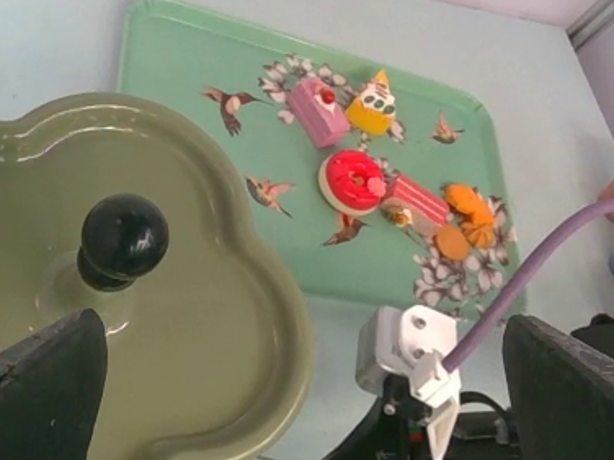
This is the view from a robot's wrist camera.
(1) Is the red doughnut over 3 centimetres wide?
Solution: yes
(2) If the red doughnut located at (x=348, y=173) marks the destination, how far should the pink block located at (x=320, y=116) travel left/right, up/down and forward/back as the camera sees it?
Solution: 2.7 centimetres to the right / 5.9 centimetres down / 1.4 centimetres back
